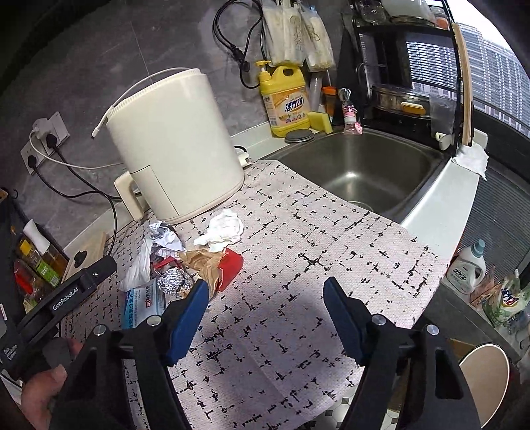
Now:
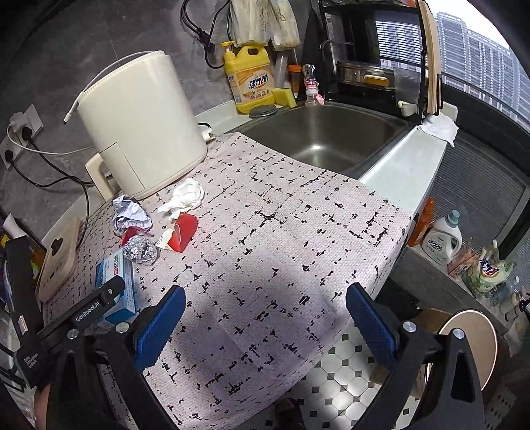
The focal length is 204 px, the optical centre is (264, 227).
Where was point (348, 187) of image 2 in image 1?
[392, 233]
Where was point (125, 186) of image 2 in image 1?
[158, 210]
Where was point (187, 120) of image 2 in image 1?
[224, 145]
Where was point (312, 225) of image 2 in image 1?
[357, 274]
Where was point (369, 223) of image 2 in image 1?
[410, 273]
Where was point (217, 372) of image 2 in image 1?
[255, 414]
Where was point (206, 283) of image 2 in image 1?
[247, 328]
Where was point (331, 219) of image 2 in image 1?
[375, 268]
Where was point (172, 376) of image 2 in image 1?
[208, 413]
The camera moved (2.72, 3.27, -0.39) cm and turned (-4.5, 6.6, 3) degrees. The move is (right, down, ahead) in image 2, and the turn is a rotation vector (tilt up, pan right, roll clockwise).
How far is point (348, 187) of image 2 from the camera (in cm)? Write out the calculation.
Match in image 1: (392, 233)
Lens distortion: too large to triangulate
Depth by eye ≈ 24.5 cm
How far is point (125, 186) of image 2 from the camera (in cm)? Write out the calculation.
Match in image 1: (158, 210)
Lens distortion: too large to triangulate
Depth by eye ≈ 32.3 cm
